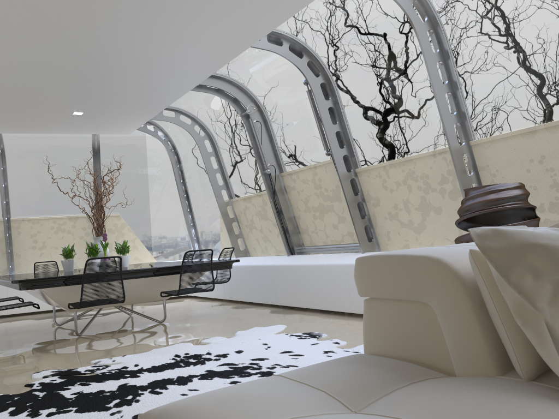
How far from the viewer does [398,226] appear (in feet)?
18.2

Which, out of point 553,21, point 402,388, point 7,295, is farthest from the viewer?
point 7,295

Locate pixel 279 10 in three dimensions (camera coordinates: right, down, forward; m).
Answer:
(0.00, -1.70, 4.14)

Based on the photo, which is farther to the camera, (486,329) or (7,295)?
(7,295)

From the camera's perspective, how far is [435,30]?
4485 millimetres

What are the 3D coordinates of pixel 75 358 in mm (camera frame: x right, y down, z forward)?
(-1899, 1382, 4498)

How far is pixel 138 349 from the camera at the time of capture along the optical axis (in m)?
4.66

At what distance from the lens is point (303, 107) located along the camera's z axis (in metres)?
6.27

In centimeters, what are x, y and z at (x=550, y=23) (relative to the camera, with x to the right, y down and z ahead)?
(212, -145, 378)

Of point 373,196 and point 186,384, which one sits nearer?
point 186,384

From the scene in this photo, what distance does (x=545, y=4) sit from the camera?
3764 mm

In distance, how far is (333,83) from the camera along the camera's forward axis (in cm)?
571

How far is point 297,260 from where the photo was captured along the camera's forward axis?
662cm

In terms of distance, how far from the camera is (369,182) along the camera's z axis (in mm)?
5691

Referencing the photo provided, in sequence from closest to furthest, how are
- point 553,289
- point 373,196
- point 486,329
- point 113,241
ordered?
point 553,289 → point 486,329 → point 373,196 → point 113,241

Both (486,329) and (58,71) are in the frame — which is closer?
(486,329)

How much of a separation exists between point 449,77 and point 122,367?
386cm

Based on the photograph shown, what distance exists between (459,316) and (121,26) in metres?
3.83

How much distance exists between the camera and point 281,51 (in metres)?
5.39

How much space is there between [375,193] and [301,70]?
1.66 metres

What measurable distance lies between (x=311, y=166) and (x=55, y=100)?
3323 millimetres

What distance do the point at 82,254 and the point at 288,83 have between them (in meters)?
5.45

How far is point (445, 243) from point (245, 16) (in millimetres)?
3034
